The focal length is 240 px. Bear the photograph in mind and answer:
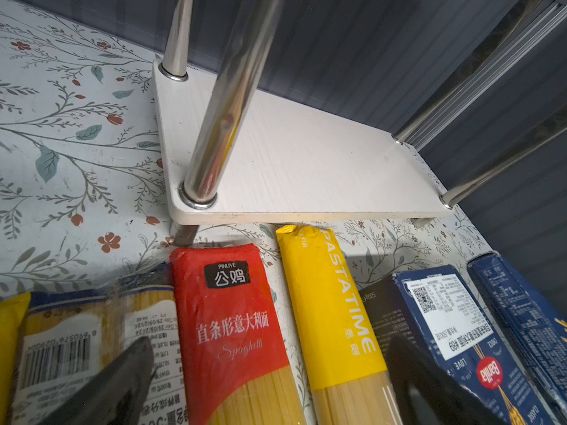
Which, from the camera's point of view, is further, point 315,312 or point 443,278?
point 443,278

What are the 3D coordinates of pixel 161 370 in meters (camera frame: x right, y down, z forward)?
(-0.076, 0.092, 0.145)

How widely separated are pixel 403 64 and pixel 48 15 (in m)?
0.686

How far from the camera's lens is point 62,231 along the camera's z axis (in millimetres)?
180

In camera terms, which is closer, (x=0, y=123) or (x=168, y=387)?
(x=168, y=387)

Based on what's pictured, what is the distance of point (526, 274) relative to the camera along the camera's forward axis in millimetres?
628

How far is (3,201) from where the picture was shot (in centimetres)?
17.1

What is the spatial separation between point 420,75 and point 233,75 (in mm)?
711

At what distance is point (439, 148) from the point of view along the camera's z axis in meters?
0.801

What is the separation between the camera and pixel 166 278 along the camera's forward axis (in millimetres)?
180

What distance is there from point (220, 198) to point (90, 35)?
33.5 cm

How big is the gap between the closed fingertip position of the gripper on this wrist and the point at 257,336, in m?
0.100

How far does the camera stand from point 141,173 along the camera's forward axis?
0.245 metres

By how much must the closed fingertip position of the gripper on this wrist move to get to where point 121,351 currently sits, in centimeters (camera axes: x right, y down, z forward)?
(-9.3, 2.9, 4.7)

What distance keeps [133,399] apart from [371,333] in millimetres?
219

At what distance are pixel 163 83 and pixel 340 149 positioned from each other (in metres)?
0.246

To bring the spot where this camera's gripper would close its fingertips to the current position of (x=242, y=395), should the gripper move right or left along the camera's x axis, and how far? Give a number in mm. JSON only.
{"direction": "left", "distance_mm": 22}

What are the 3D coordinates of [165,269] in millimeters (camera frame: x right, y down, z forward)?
(-94, 42, 186)

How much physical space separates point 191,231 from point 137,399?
142 millimetres

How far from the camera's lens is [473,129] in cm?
72.6

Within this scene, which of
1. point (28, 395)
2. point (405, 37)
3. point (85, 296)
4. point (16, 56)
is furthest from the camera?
point (405, 37)

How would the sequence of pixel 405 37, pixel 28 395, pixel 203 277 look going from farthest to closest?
1. pixel 405 37
2. pixel 203 277
3. pixel 28 395

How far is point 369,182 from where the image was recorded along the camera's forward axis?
1.146 feet

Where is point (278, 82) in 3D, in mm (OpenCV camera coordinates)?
(-13, -275, 541)

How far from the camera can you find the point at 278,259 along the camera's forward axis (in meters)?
0.275

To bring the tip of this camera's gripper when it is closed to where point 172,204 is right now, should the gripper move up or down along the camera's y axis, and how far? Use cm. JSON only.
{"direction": "up", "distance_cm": 5.6}
